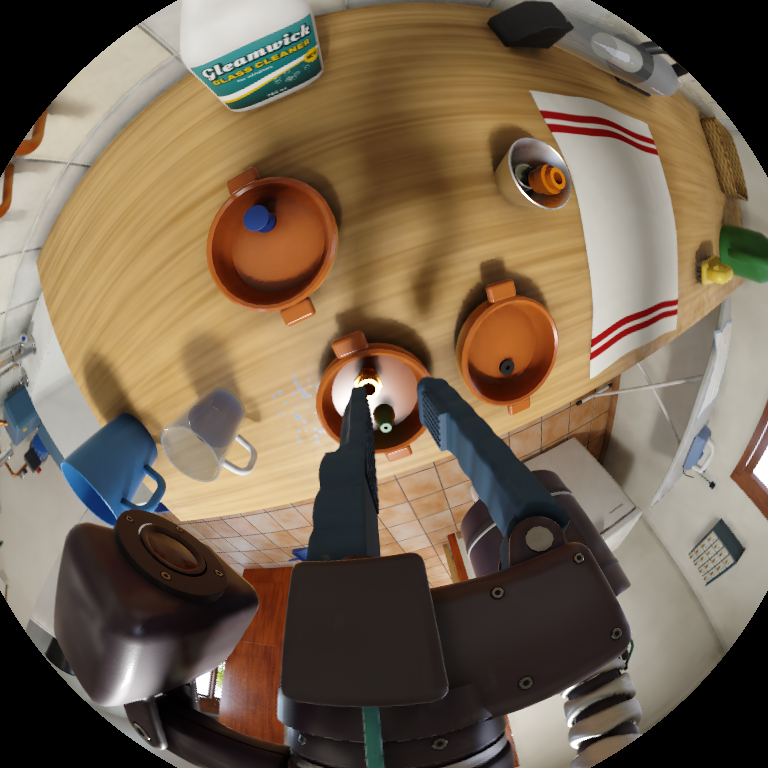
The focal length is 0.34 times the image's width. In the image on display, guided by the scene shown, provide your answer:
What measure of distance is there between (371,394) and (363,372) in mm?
22

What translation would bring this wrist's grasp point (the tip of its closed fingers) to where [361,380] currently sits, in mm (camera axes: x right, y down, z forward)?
(-10, -19, 40)

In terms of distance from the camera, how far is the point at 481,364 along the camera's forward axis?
0.902ft

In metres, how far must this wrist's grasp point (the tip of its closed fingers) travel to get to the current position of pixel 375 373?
0.055

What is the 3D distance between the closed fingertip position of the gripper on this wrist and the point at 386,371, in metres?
0.074

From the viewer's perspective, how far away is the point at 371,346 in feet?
0.777

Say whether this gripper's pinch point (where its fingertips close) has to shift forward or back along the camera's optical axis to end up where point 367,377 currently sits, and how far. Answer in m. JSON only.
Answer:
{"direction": "forward", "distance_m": 0.041}

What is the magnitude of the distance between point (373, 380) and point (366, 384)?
30 mm

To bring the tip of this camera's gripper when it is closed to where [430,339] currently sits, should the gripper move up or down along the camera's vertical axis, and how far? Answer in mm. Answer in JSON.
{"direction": "up", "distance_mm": 62}

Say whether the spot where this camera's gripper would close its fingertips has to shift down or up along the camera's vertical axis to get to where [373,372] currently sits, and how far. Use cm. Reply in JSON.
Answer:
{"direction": "up", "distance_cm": 2.7}

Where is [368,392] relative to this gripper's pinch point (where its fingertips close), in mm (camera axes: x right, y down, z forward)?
(-4, -8, 52)

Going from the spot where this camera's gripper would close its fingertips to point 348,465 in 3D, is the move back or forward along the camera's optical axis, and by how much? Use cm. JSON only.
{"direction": "back", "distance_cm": 8.5}

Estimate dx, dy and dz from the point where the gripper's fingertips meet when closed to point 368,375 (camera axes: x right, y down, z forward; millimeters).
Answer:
(-4, -24, 46)

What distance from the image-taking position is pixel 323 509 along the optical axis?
96mm

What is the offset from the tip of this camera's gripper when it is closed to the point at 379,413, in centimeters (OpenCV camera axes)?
(0.6, 1.5, 7.1)

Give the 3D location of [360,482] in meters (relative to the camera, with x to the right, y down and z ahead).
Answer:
(-0.010, 0.043, 0.108)

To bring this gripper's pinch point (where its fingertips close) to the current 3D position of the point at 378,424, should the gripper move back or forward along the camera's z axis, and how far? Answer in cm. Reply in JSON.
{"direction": "forward", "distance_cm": 6.6}

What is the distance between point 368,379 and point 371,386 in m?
0.025

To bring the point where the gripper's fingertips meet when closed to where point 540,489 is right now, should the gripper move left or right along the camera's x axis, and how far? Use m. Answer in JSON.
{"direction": "right", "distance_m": 0.074}

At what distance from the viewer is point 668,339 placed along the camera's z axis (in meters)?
0.291
